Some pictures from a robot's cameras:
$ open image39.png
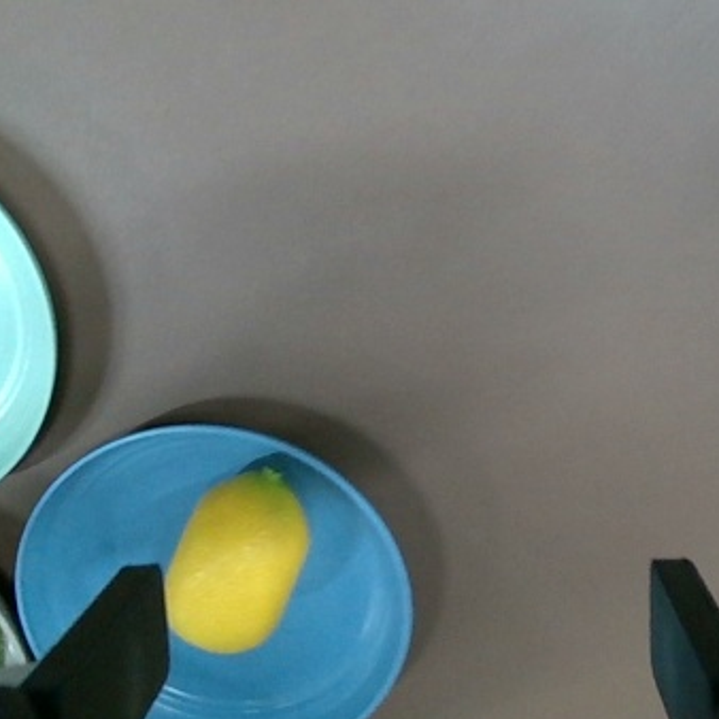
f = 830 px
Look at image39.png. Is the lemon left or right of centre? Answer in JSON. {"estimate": "left"}
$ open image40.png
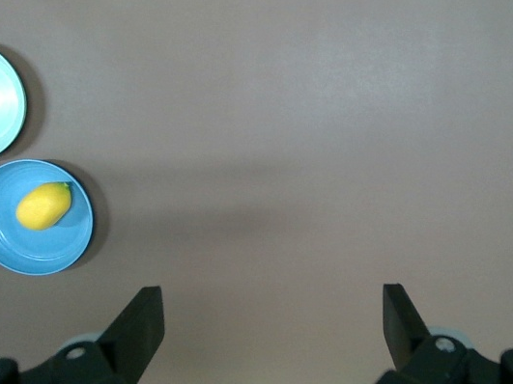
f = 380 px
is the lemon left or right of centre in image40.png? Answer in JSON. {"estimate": "left"}
